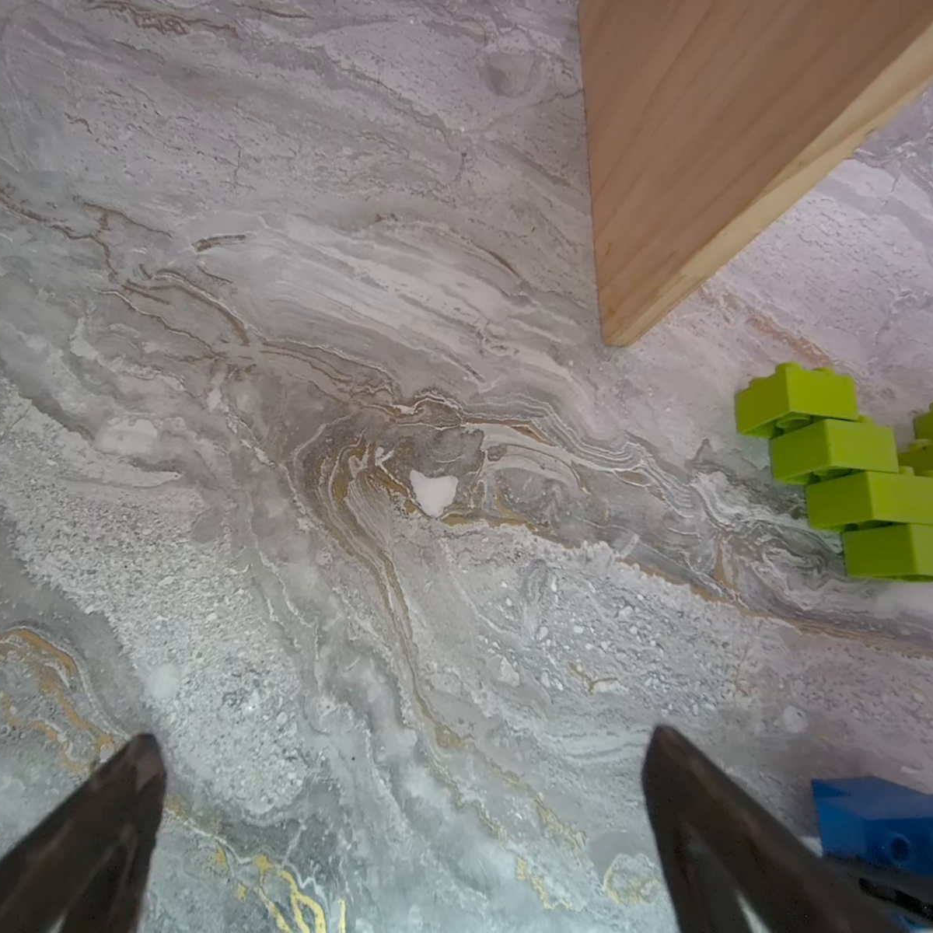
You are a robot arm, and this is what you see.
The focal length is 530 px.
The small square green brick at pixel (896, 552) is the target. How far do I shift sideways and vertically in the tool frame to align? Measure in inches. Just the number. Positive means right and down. 8.1, 1.7
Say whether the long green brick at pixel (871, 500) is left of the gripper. No.
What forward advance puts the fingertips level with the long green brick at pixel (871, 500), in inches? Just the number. 4.9
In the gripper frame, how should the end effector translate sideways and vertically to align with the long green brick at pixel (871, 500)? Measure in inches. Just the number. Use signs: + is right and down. 7.6, 1.0
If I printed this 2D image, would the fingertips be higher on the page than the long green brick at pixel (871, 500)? No.
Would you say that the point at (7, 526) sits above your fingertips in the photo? Yes.
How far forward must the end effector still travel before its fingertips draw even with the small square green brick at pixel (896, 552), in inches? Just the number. 4.6
